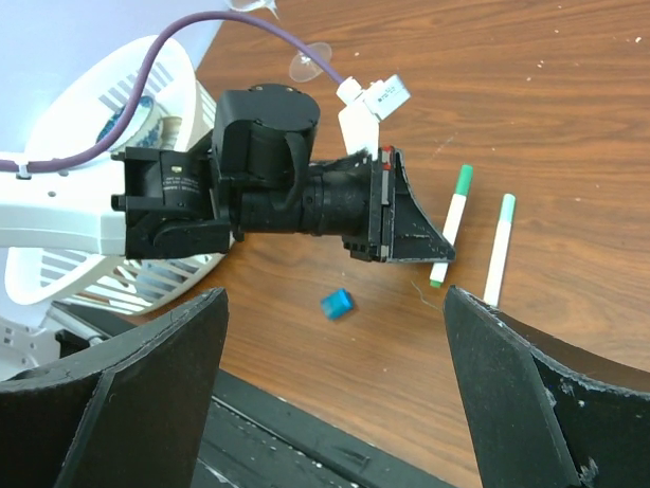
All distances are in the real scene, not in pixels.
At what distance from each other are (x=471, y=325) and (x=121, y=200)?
0.843 ft

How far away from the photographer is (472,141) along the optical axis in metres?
0.473

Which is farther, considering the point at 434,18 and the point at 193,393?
the point at 434,18

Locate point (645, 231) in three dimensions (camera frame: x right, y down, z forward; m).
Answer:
(0.280, -0.011, 0.352)

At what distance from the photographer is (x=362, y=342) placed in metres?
0.440

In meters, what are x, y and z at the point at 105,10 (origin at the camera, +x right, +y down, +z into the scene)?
(-0.385, -0.410, 0.738)

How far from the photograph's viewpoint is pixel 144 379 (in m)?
0.086

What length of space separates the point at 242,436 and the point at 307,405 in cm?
8.7

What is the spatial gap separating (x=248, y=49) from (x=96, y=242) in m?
0.620

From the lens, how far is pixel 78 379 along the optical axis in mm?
69

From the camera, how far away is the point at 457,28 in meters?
0.553

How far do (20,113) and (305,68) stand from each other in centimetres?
46.1

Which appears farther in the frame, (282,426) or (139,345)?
(282,426)

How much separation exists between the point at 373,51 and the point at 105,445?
64.1 cm

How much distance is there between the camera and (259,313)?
20.58 inches

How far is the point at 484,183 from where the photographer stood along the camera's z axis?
1.457ft

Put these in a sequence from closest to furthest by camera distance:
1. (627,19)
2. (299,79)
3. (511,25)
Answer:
(627,19) < (511,25) < (299,79)

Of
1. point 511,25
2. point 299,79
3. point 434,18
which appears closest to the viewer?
point 511,25

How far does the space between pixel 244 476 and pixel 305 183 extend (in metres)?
0.321

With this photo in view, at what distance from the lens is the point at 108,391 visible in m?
0.073

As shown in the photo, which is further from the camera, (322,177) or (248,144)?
(322,177)

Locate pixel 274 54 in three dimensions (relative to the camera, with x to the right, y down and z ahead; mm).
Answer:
(-89, -336, 742)

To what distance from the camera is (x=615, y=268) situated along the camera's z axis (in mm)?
352
